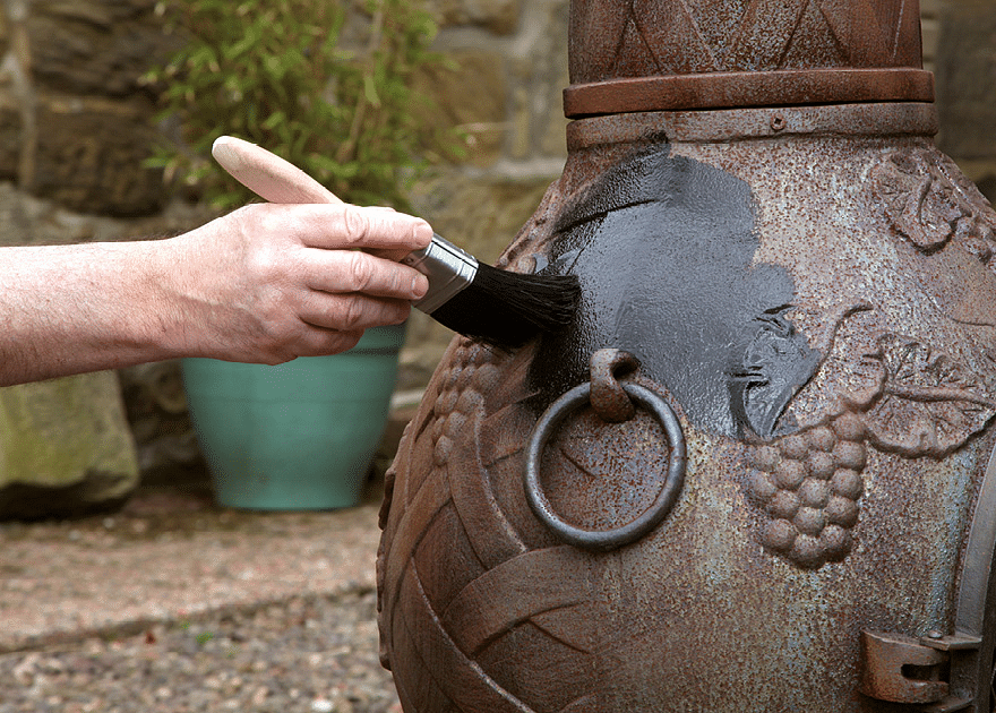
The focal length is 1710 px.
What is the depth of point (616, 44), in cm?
98.0
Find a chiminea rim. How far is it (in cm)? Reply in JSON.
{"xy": [747, 91], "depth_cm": 93.6}
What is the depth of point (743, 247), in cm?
92.1
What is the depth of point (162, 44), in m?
2.10
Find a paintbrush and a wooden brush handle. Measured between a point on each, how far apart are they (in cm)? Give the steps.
Paintbrush: at (439, 261), depth ≈ 89.7 cm
Wooden brush handle: at (276, 179), depth ≈ 87.3 cm
Offset in the image plane ≈ 9.2 cm
Depth offset = 89.7 - 87.3 = 2.4 cm
Straight-line distance = √(offset in the image plane² + depth offset²) = √(9.2² + 2.4²) = 9.5 cm
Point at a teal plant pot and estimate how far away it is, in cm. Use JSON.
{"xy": [294, 424], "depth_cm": 203.4}
